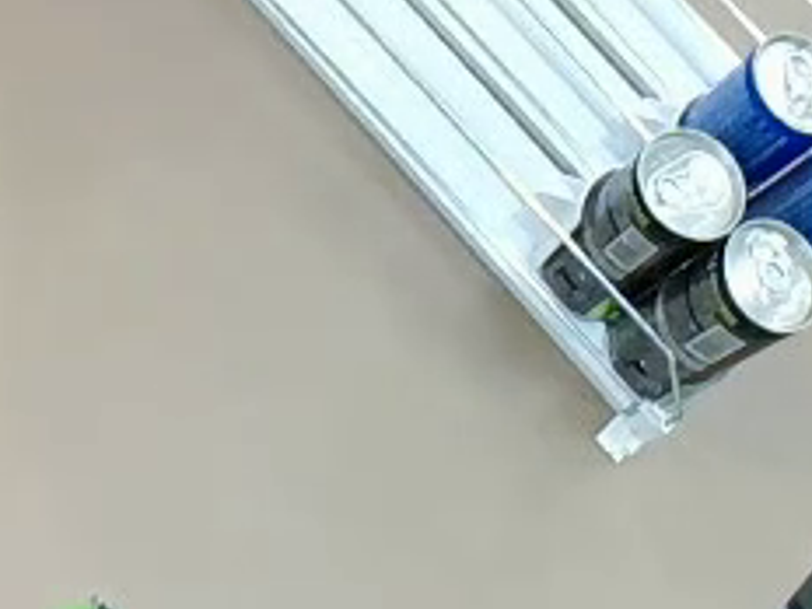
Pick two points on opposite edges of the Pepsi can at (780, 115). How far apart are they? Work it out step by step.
Physical size ~ 4.9 cm
Opposite edges: (738, 67), (809, 149)
Size in the image = sqrt((809 - 738)**2 + (149 - 67)**2) = 108 px
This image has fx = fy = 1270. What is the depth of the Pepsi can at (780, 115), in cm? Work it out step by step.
Distance from the camera = focal length * physical size / size in the image = 1270 * 4.9 / 108 = 57.6 cm
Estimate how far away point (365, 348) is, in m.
0.599
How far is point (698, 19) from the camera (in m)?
0.721
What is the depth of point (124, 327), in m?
0.569
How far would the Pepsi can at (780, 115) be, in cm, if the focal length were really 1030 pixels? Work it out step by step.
Distance from the camera = focal length * physical size / size in the image = 1030 * 4.9 / 108 = 46.7 cm
